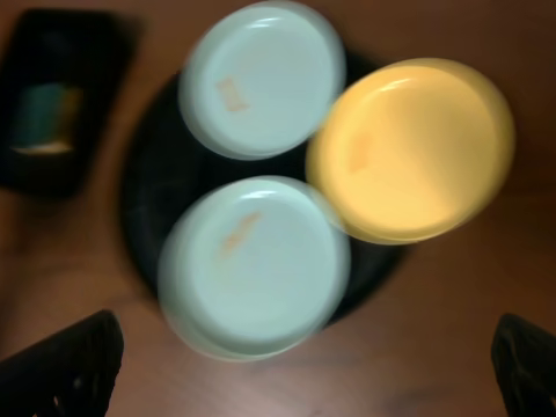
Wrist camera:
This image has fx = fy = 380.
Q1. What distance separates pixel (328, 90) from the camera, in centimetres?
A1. 41.3

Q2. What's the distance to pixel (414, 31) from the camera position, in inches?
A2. 16.7

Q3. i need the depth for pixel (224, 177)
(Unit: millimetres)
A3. 447

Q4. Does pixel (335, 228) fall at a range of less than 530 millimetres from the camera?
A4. yes

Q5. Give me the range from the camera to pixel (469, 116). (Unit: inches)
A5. 13.6

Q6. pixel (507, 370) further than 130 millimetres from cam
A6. no

